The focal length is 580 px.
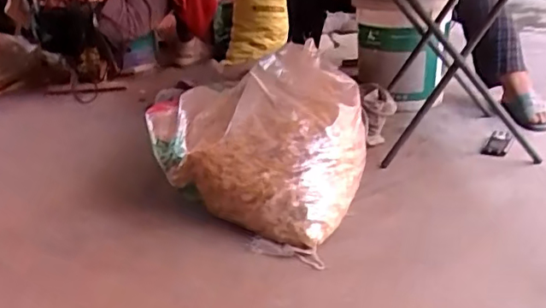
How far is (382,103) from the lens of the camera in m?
1.554

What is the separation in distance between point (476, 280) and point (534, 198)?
31.4 cm

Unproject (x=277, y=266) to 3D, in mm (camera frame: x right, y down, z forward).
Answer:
(8, 208, 1064)

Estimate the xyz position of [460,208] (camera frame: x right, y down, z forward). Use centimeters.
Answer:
(39.4, 11.4, 121.9)

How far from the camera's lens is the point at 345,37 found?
111.53 inches

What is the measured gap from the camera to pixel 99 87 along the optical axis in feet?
7.102

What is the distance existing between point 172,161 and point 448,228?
0.582 meters

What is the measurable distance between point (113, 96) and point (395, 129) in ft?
3.611

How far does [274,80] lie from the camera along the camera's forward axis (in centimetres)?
133.8

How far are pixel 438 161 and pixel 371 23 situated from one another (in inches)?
20.30

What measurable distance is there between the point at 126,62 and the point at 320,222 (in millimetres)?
1518

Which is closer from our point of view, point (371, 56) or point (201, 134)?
point (201, 134)

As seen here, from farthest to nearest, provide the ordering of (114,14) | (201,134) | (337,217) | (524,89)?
(114,14)
(524,89)
(201,134)
(337,217)

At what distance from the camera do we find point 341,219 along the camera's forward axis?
1.147 m

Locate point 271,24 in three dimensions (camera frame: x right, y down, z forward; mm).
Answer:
(-8, -580, 2581)

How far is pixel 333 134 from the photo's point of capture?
3.852 ft

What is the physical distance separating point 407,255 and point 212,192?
0.399 meters

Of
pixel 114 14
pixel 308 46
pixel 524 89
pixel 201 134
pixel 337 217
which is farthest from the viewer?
pixel 114 14

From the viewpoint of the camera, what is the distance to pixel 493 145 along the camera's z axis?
1.468 metres

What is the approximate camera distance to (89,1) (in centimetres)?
205.5

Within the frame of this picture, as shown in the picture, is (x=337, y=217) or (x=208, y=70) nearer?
(x=337, y=217)

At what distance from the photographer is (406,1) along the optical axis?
157.8 centimetres

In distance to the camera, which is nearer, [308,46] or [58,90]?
[308,46]
